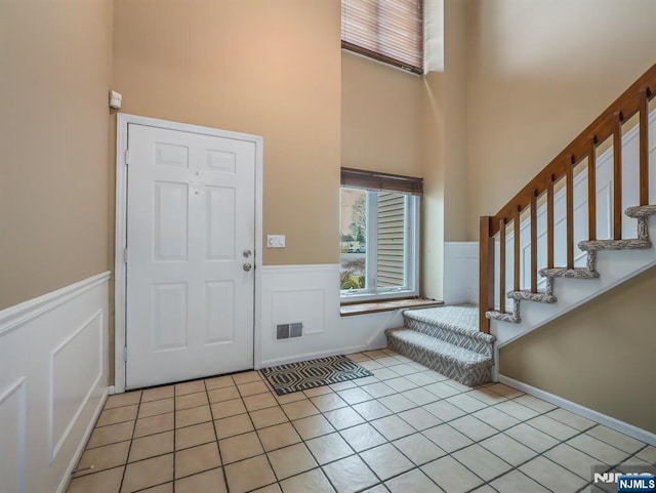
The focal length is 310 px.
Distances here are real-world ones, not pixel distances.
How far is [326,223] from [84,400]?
2170mm

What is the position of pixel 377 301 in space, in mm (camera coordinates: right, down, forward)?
(588, 655, 3674)

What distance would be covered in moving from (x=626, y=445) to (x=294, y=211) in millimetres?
2700

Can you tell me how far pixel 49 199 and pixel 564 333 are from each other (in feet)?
9.84

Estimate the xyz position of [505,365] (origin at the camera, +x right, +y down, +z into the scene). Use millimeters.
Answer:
(1426, 953, 2488)

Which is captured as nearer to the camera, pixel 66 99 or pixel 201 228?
pixel 66 99

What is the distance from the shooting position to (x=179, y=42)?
2.46 metres

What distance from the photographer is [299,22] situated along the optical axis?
2.92 meters

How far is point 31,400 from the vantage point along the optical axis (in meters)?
1.09

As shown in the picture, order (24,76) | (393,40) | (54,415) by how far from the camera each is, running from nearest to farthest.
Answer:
(24,76), (54,415), (393,40)

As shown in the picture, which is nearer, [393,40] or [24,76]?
[24,76]

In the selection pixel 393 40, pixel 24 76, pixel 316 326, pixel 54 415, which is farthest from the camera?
pixel 393 40

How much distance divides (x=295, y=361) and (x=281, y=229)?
124 cm

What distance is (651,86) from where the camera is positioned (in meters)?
1.72

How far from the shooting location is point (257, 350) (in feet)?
9.02

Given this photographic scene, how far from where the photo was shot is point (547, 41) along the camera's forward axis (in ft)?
10.2

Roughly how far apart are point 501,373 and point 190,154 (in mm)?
3074

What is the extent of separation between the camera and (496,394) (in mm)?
2326

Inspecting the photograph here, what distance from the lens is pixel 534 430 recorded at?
73.2 inches

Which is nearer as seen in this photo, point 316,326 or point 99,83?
point 99,83

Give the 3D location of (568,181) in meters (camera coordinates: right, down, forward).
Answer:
(1.57, -0.42, 2.03)

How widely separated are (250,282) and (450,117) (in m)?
3.04

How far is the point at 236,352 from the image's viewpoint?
268 centimetres
